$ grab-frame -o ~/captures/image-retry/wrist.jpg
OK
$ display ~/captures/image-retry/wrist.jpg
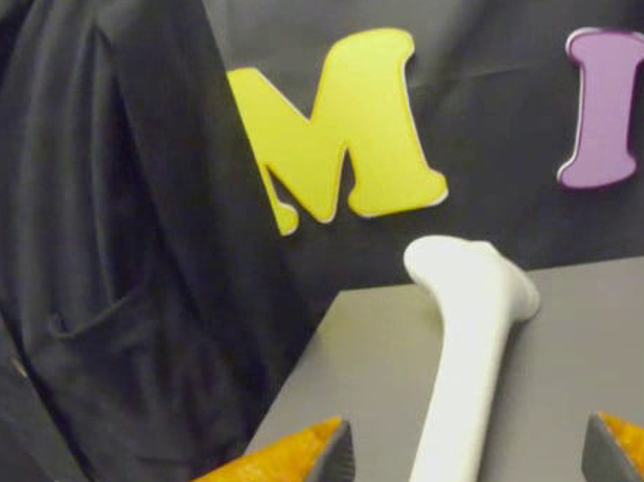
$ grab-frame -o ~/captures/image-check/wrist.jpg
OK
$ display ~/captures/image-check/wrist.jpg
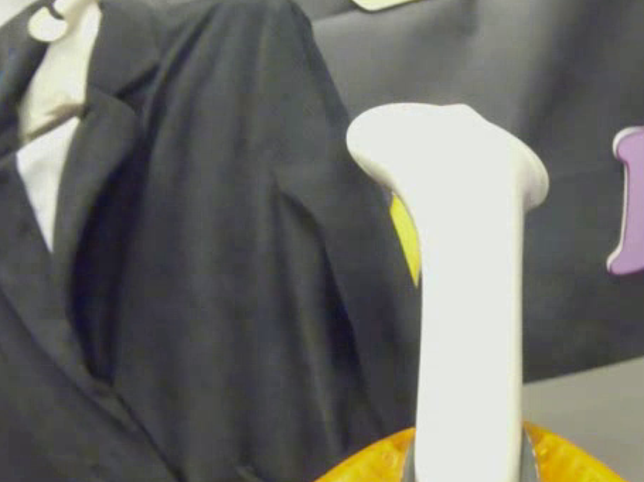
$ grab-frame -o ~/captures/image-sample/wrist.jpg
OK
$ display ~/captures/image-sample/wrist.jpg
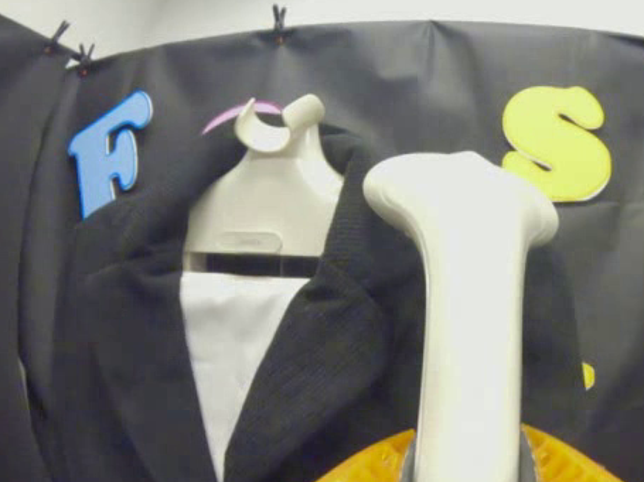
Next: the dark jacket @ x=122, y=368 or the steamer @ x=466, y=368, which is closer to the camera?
steamer
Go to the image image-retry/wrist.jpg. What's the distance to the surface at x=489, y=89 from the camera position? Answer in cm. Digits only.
60.4
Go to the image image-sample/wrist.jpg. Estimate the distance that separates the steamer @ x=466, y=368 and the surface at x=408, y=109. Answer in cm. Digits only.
71.9
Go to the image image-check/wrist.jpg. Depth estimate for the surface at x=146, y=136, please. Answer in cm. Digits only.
26.7
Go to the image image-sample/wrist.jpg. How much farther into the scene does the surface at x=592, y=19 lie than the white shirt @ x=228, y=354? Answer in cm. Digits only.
46.1
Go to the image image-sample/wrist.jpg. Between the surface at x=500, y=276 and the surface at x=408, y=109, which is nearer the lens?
surface at x=500, y=276
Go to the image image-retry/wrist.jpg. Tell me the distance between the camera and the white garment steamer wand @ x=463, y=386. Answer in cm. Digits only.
19.8
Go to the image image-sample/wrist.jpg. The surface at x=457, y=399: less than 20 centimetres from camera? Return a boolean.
true
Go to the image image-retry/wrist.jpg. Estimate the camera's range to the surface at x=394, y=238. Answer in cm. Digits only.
71.3
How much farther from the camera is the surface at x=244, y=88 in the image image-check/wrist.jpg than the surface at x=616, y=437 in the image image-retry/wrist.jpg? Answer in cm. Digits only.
15.9
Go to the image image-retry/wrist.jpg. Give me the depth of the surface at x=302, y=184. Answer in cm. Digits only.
70.0
